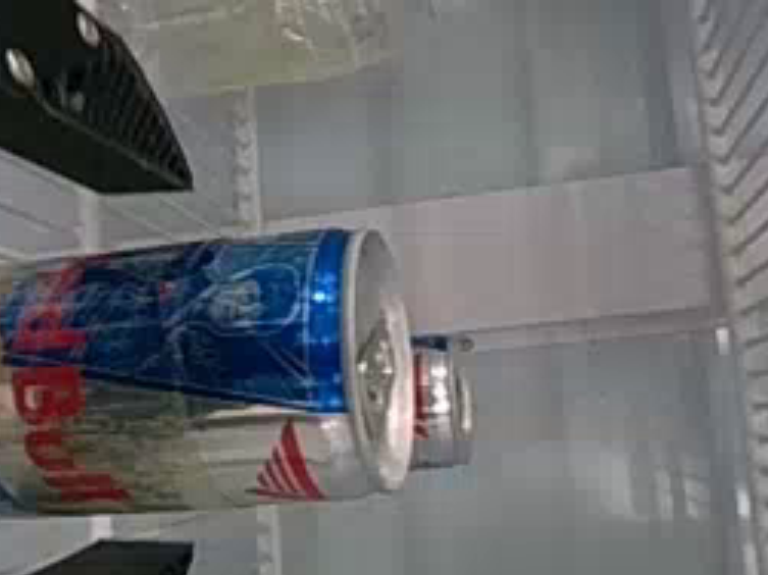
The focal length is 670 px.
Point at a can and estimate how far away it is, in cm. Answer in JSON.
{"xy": [166, 377], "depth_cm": 10.8}
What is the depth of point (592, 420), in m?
0.40
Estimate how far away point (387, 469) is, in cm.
12.2
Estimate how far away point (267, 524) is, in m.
0.40
